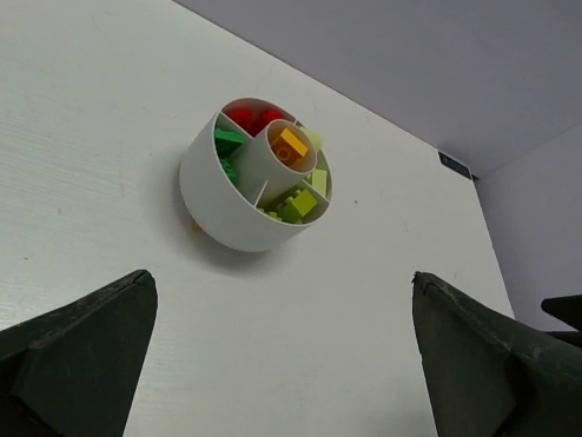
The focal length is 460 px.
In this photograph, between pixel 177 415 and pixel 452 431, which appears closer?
pixel 452 431

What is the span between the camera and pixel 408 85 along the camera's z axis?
79.0 cm

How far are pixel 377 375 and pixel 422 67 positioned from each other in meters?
0.494

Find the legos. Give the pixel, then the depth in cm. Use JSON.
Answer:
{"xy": [292, 145], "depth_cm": 46.2}

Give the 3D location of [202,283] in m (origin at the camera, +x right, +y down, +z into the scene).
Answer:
(-0.089, 0.065, 0.465)

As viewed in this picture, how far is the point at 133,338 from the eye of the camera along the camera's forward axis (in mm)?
131

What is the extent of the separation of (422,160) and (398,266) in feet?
0.919

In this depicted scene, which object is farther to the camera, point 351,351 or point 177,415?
point 351,351

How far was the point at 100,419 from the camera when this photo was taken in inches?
4.29

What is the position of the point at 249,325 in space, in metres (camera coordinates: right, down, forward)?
(-0.043, 0.111, 0.477)

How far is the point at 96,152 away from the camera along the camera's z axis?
1.498 feet

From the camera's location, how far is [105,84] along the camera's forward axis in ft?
1.640

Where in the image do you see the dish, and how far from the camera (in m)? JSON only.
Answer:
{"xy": [219, 203], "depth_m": 0.439}

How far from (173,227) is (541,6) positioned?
2.012ft

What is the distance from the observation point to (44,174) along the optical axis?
0.415 meters

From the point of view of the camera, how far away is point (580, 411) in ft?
0.193

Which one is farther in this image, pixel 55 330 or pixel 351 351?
pixel 351 351

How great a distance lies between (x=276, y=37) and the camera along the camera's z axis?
69.2cm

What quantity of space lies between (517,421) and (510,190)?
3.289 ft
